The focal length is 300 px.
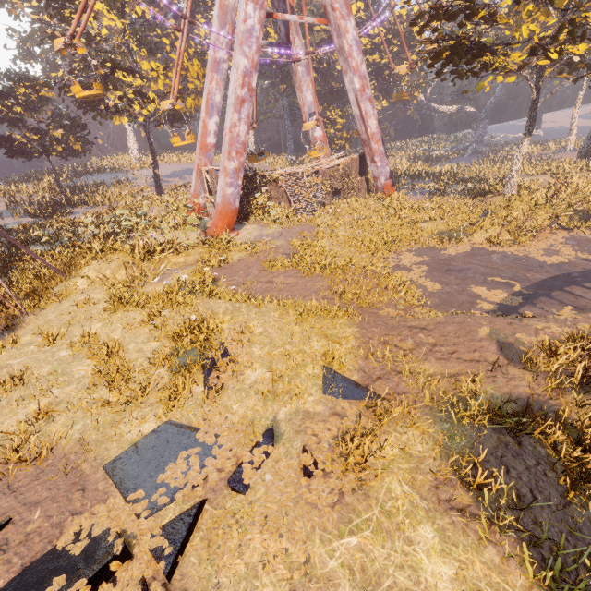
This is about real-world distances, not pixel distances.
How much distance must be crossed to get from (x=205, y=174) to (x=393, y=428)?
23.0 m

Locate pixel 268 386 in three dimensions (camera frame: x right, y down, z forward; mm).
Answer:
(-633, 2113, 6863)

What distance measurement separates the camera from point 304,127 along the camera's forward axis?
2452cm

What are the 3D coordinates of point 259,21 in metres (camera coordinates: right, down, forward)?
(-2.11, -15.84, 17.09)

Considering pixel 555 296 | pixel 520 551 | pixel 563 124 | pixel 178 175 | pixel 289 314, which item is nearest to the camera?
pixel 520 551

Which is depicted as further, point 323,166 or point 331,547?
point 323,166

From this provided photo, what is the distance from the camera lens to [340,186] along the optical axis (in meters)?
25.8

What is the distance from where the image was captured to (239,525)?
4.32 metres

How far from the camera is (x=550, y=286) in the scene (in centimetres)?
1122

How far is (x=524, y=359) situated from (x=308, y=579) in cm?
618

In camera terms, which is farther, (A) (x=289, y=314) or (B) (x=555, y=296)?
(B) (x=555, y=296)

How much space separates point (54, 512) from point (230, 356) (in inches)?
167

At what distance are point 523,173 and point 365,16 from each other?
34936 millimetres

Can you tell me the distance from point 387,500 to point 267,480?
6.30 ft

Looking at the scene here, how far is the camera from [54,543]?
15.0ft

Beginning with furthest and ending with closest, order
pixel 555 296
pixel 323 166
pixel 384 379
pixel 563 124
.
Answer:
1. pixel 563 124
2. pixel 323 166
3. pixel 555 296
4. pixel 384 379

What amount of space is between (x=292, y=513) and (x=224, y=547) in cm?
102

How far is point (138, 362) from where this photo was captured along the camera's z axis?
827cm

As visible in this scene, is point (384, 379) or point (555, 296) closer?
point (384, 379)

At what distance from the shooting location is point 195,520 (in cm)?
469

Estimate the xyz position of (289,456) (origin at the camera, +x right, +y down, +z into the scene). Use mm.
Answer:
(-107, 2867, 5258)

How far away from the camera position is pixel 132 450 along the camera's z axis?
19.4 feet

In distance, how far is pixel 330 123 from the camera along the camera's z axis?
42688 millimetres
